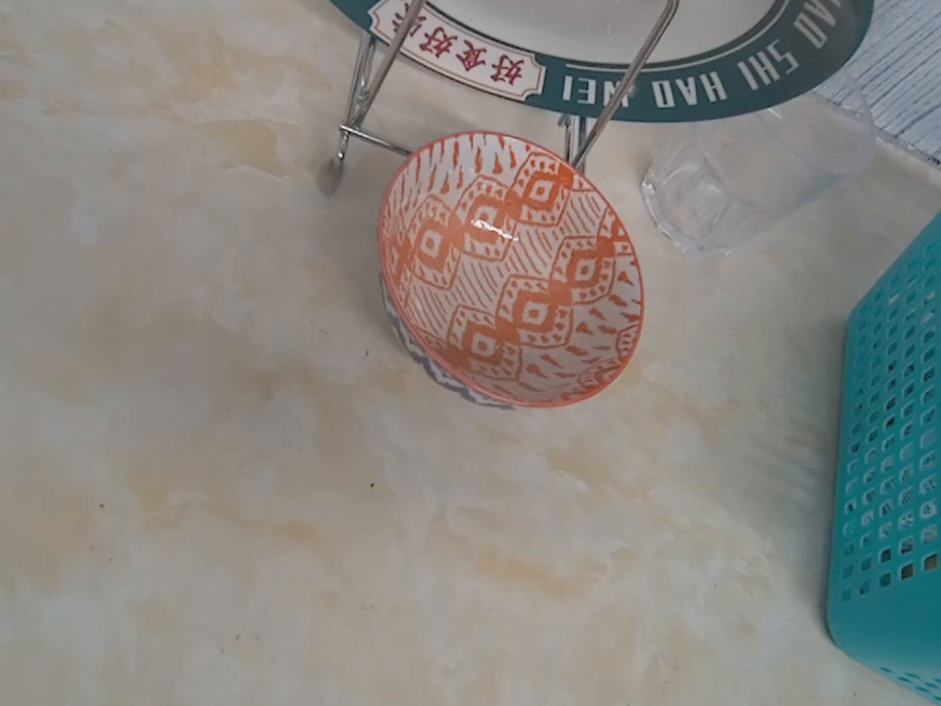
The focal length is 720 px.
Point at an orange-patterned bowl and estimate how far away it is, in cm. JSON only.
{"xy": [507, 245], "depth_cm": 33.6}
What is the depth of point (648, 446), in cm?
34.2
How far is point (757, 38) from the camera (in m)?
0.27
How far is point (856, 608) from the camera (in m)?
0.32
